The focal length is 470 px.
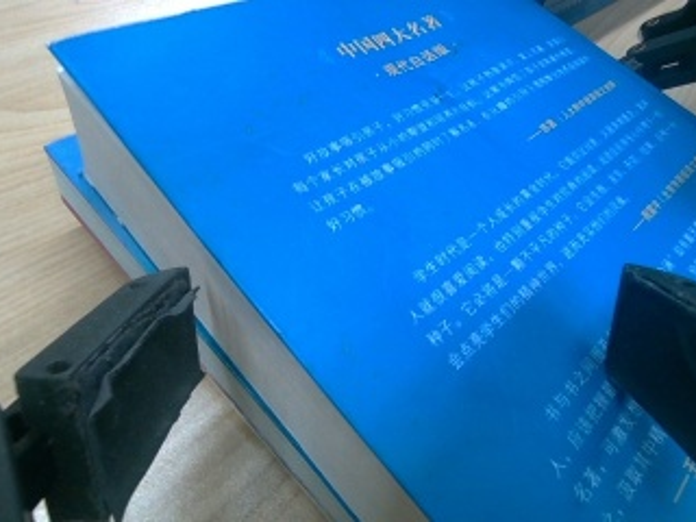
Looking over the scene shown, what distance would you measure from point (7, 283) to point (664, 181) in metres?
0.207

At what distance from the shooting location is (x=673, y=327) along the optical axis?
7.3cm

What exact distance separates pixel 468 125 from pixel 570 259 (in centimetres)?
5.0

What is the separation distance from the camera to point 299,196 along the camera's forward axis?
93 millimetres

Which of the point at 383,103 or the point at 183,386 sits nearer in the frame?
the point at 183,386

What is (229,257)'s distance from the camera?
8.3cm

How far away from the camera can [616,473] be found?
0.262 ft

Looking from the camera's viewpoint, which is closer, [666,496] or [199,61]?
[666,496]

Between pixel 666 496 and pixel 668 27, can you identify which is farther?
pixel 668 27

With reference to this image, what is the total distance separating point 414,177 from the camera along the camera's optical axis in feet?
0.341

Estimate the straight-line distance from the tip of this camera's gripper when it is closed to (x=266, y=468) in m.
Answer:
0.066

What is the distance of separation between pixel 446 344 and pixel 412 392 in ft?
0.038

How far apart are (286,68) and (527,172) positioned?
6.9 cm

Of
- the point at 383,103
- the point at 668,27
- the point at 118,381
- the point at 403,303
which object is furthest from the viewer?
the point at 668,27

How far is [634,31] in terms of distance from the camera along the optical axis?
0.316 meters

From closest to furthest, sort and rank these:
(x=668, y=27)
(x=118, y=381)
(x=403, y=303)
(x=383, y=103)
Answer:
(x=118, y=381) → (x=403, y=303) → (x=383, y=103) → (x=668, y=27)

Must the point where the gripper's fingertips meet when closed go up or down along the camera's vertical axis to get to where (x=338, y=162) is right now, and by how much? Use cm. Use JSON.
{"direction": "up", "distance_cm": 2.9}

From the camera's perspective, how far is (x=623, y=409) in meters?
0.087

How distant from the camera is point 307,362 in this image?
7.7 cm

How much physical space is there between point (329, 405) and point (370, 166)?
2.03 inches

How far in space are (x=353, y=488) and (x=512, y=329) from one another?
47 mm

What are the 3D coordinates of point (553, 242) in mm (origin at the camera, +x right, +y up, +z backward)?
(47, 4, -108)

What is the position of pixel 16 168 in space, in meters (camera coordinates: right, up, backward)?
(-0.120, 0.033, -0.170)

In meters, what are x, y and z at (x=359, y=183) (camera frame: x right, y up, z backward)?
(0.002, 0.016, -0.099)

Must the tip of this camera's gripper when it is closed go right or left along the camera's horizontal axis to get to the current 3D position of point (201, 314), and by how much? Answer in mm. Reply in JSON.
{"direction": "left", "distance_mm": 43}

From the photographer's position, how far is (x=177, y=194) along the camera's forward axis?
3.42 inches

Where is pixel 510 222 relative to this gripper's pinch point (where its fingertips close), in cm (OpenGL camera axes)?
(3.0, 1.7, -0.4)
